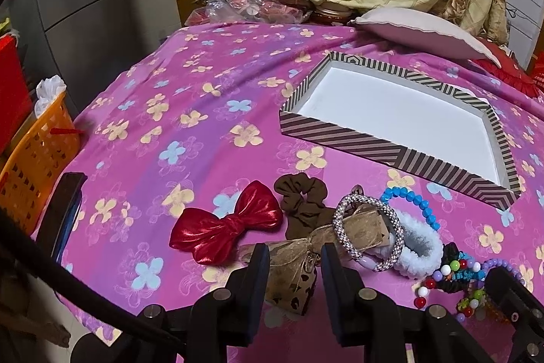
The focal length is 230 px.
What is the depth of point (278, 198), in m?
0.239
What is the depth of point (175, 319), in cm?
6.7
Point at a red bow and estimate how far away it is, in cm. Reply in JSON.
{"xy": [225, 227], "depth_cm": 19.8}
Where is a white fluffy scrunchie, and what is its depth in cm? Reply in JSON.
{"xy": [419, 250], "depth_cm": 16.3}
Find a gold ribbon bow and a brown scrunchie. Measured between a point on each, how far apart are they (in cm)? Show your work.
Gold ribbon bow: pixel (296, 269), depth ≈ 18.3 cm
Brown scrunchie: pixel (302, 196), depth ≈ 20.4 cm
Gap in the image plane ≈ 5.9 cm
Depth gap = 20.4 − 18.3 = 2.1 cm
Total distance = √(gap in the image plane² + depth gap²) = √(5.9² + 2.1²) = 6.3 cm
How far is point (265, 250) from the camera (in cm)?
11.4
